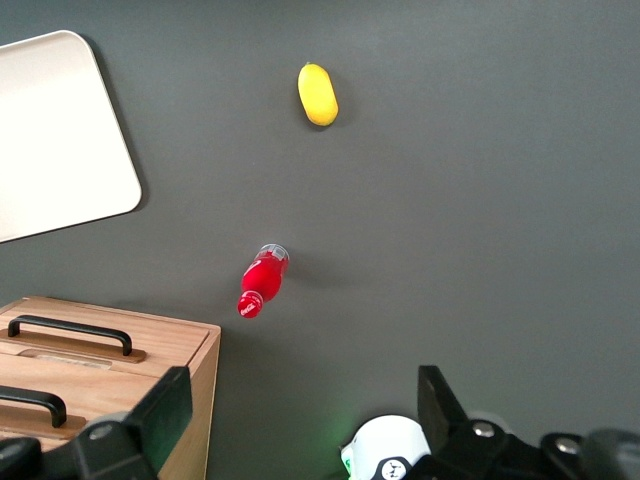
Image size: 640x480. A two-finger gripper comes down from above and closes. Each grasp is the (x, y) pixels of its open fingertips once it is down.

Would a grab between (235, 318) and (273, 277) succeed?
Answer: Yes

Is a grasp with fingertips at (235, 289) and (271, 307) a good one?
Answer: Yes

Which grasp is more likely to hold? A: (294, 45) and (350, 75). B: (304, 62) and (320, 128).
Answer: B

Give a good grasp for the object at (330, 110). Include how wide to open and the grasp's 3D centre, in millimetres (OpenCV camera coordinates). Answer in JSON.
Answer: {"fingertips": [[295, 103], [339, 87]], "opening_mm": 65, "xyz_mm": [-10, -202, 536]}

